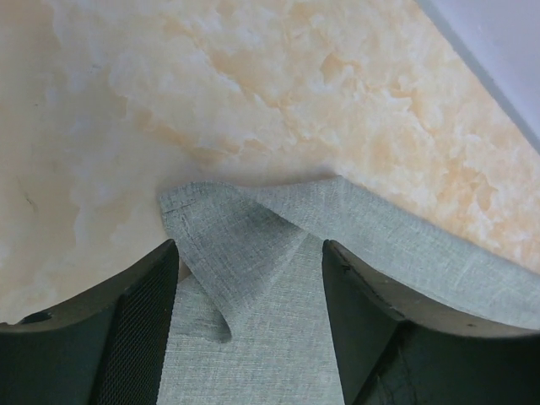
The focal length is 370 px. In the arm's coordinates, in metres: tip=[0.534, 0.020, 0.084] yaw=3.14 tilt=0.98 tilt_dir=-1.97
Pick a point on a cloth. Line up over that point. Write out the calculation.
Cloth: at (251, 349)
Spot straight below the gripper: (199, 238)
Offset right in the image: about 0.035 m
Offset up in the image: about -0.070 m
Image right, in the arm's axes = (cos(yaw), sin(yaw)) = (cos(3.14), sin(3.14)) = (-1.000, 0.002)
Image up, in the arm's axes = (-sin(yaw), cos(yaw)) = (-0.002, -1.000)
Move = offset right * image right + offset up * image up = 0.035 * (-1.000, 0.002) + (-0.070) * (-0.002, -1.000) = (-0.035, 0.070) m
Target = tip + move = (0.534, 0.020) + (-0.035, 0.070) = (0.499, 0.090) m
Length of the move = sqrt((-0.035)^2 + 0.070^2) = 0.078 m
Lined up before the move (within 0.02 m)? 0.078 >= 0.02, so no
